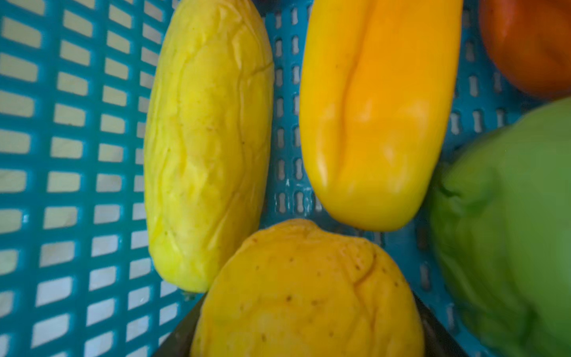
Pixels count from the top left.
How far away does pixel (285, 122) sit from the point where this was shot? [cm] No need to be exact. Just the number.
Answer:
14
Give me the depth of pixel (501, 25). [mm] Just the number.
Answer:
79
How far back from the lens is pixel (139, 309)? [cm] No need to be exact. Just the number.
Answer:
12
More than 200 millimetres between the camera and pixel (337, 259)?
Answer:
no
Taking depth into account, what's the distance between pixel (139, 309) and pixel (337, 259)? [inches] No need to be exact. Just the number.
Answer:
4
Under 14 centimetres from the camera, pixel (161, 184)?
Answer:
yes
